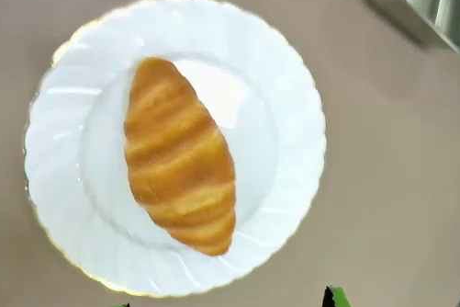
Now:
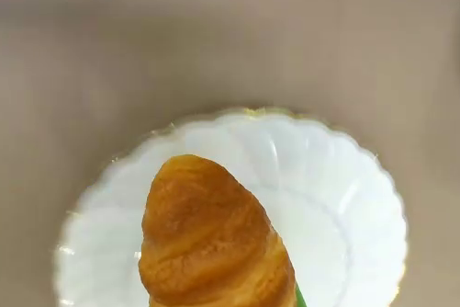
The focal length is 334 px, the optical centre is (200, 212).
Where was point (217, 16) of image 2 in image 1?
out of view
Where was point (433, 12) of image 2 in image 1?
out of view
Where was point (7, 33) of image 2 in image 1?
out of view
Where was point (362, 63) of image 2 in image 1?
out of view
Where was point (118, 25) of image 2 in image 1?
out of view
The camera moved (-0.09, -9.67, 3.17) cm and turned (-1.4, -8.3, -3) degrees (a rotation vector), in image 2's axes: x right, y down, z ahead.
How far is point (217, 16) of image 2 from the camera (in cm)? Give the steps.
In image 1: out of view, so can't triangulate
Depth ≈ 13.0 cm
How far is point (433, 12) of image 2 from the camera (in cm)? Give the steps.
In image 1: out of view, so can't triangulate
Depth ≈ 13.2 cm
